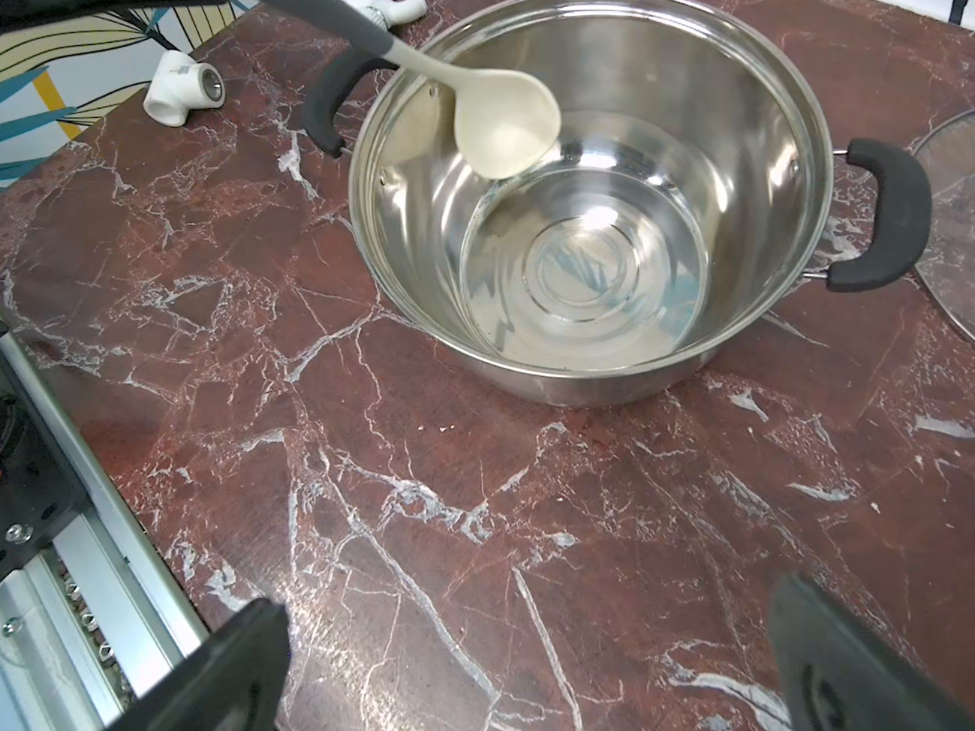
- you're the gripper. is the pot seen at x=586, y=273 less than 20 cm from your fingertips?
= no
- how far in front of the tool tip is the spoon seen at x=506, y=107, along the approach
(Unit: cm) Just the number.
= 32.2
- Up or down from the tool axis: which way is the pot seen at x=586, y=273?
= down
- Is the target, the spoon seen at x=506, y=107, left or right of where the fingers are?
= left
